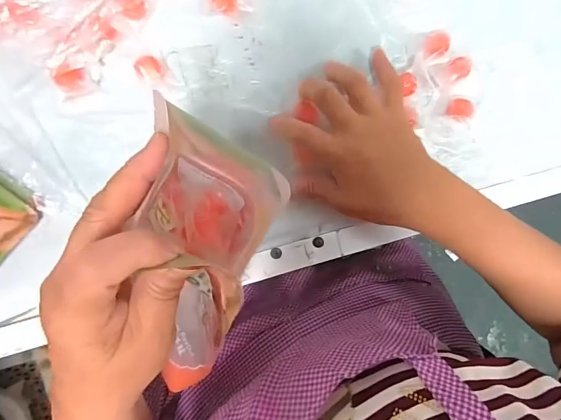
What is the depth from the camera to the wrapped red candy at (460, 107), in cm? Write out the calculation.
Opposite edges: (446, 110), (474, 110)
True size parallel to the image plane: about 2.6 cm
Apparent size = 474 - 446 = 28 px
Focal length: about 380 px
Distance = focal length * true size / apparent size = 380 * 2.6 / 28 = 35.3 cm
